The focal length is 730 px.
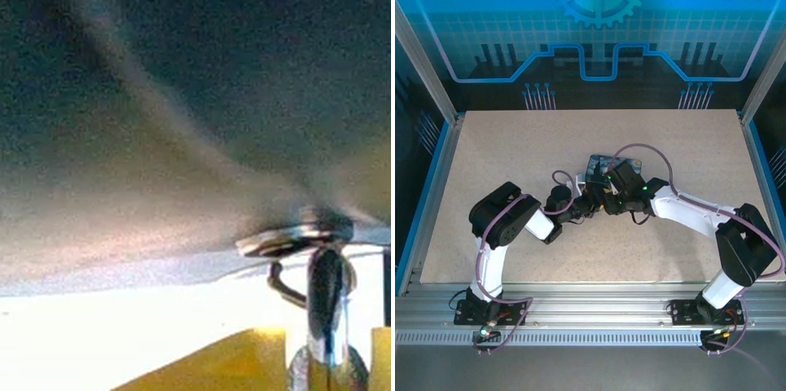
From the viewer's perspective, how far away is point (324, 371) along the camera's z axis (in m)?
0.08

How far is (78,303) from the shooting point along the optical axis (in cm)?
17.2

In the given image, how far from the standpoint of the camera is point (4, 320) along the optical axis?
0.15 m

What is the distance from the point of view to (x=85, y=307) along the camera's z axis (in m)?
0.17
